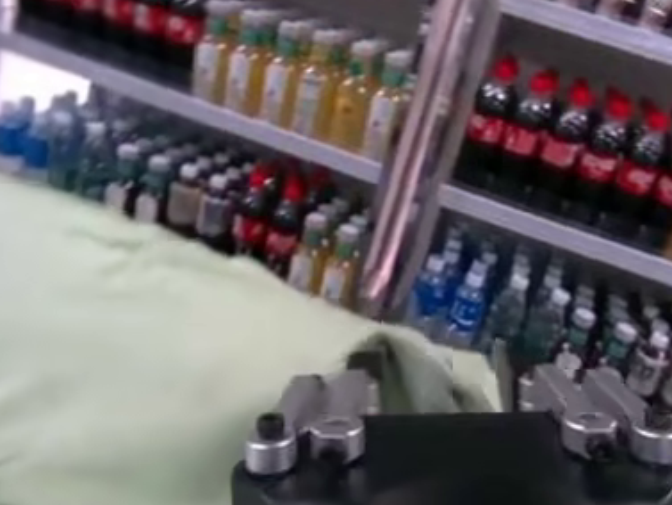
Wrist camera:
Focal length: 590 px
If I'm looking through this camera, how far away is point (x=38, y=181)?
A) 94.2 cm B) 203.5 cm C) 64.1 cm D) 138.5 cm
D
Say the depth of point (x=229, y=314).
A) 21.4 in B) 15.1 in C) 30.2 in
B
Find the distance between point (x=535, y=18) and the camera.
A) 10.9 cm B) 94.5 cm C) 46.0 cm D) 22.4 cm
B
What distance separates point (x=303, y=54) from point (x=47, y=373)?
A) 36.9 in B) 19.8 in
A
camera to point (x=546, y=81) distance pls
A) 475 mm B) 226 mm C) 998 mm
C
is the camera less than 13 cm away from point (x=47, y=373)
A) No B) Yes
A
